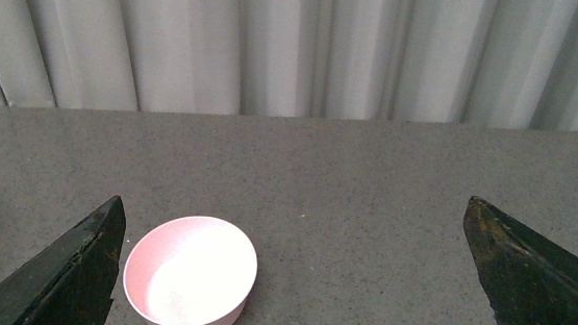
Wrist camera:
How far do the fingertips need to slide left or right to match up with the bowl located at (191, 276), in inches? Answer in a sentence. The lateral offset of the bowl located at (191, 276) from the gripper fingertips is 3 in left.
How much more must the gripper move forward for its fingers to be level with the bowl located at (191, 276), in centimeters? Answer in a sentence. Projected onto the approach axis, the distance from the fingertips to the bowl located at (191, 276) comes to 21 cm.
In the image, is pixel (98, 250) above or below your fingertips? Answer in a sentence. In the image, pixel (98, 250) is below the fingertips.
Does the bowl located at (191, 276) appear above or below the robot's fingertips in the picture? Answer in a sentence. In the picture, the bowl located at (191, 276) is below the robot's fingertips.
